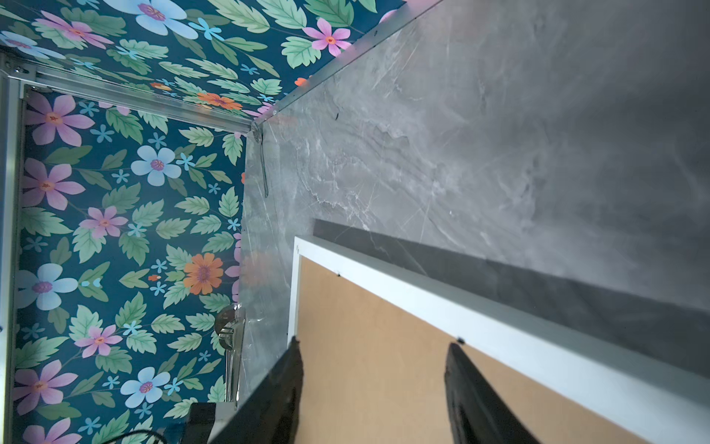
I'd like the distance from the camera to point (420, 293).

approximately 163 mm

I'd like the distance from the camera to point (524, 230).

approximately 140 mm

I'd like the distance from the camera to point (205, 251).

approximately 677 mm

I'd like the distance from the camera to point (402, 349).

approximately 181 mm

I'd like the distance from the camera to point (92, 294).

approximately 549 mm

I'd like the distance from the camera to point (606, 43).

approximately 118 mm

